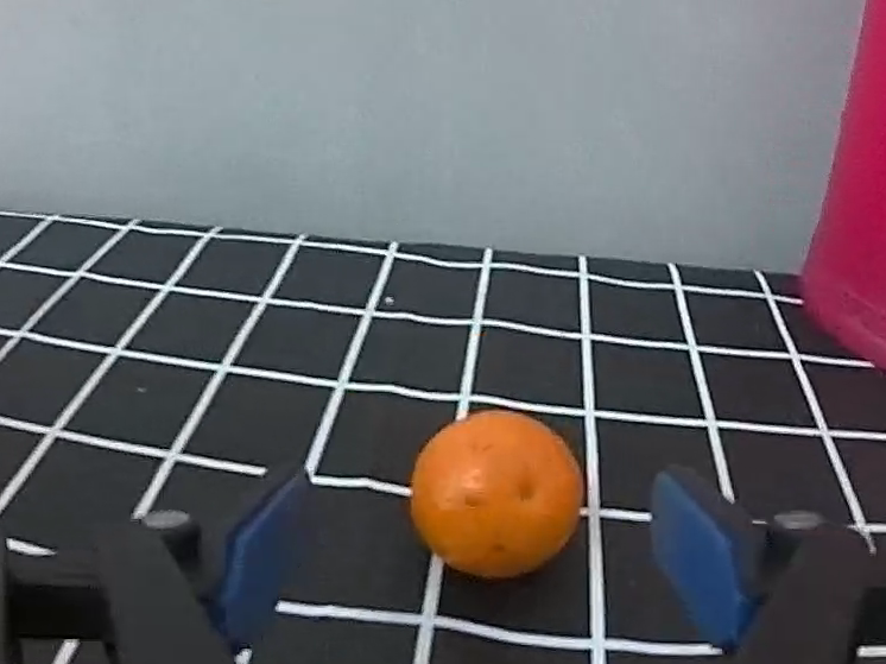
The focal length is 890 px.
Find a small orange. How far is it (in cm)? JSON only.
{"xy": [498, 485], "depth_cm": 18.6}
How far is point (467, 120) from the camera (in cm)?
37.6
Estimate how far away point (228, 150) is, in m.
0.385
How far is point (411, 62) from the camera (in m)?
0.366
